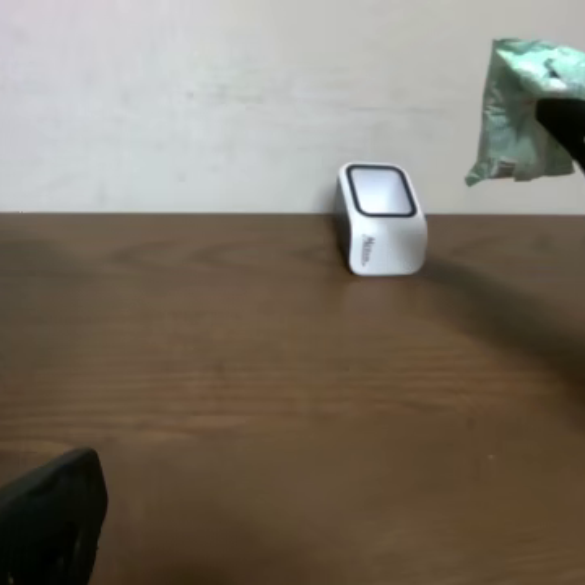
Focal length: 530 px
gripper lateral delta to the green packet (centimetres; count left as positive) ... -11.5
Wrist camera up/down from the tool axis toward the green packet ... up
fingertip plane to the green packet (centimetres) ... 28.1
